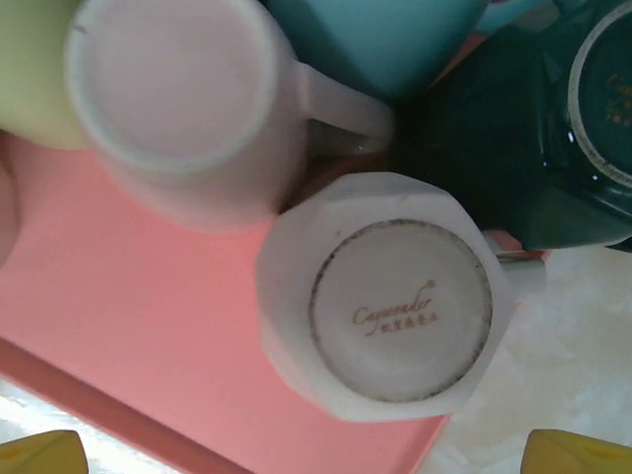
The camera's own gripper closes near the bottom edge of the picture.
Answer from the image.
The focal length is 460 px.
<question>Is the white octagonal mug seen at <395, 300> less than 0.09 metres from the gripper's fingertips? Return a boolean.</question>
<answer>True</answer>
